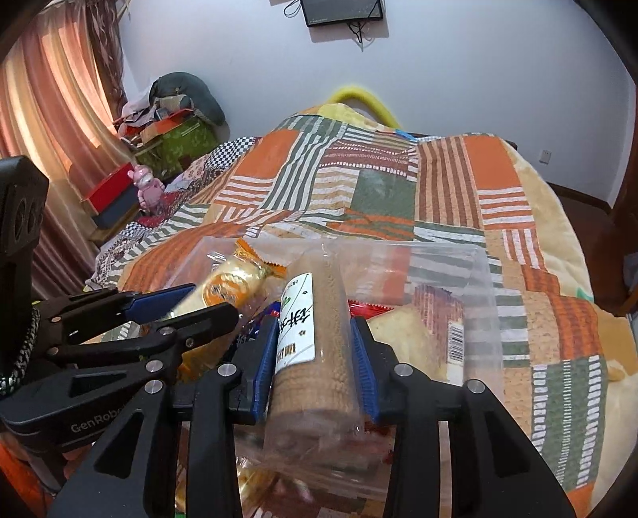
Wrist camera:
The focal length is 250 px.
Looking through the camera, the biscuit roll seen at <315, 331> is about 0.10m away.
Relative to the camera, the spot at pixel <394, 223> sits at a depth of 0.38m.
The depth of the spot at pixel <119, 159> exceeds that of the spot at pixel <493, 139> by 0.77m.
Behind the spot at pixel <277, 405>, at a greater camera distance, sits the spot at pixel <199, 170>, by 0.88m.
The estimated distance from the spot at pixel <277, 405> to the biscuit roll seen at <315, 331> is 0.03m.
Between the spot at pixel <394, 223> and the spot at pixel <207, 281>, the distance is 0.30m.
For the spot at pixel <207, 281> versus the spot at pixel <377, 164>, the deeper object is the spot at pixel <377, 164>.
